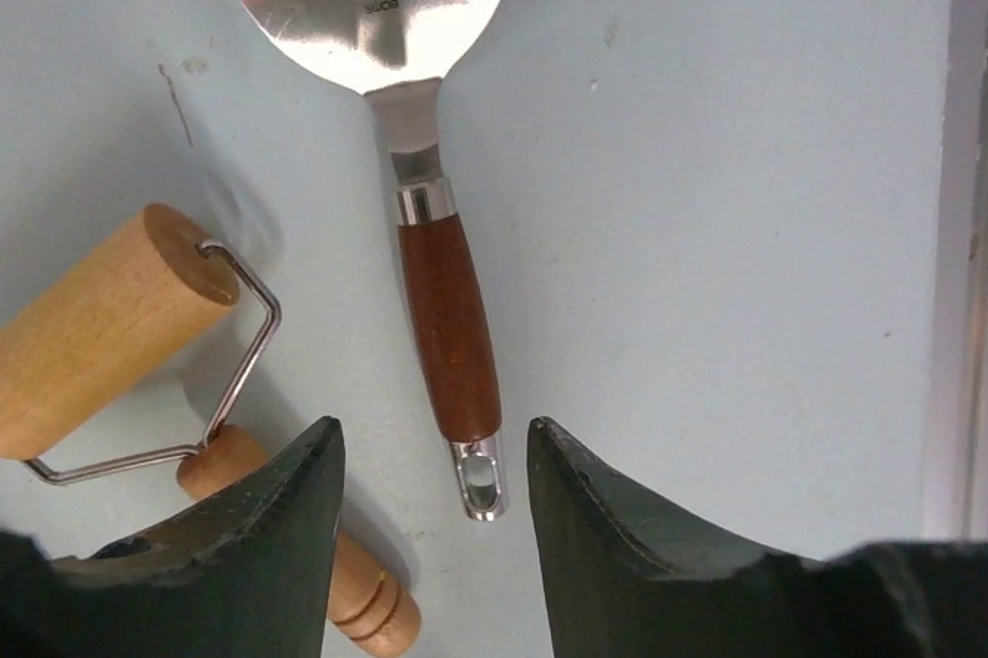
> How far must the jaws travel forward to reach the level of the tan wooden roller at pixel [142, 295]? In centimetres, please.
Around 4.9 centimetres forward.
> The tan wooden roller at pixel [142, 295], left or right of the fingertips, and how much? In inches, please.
Just about 3.3 inches to the left.
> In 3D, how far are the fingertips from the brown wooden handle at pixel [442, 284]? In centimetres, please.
approx 6.7 centimetres
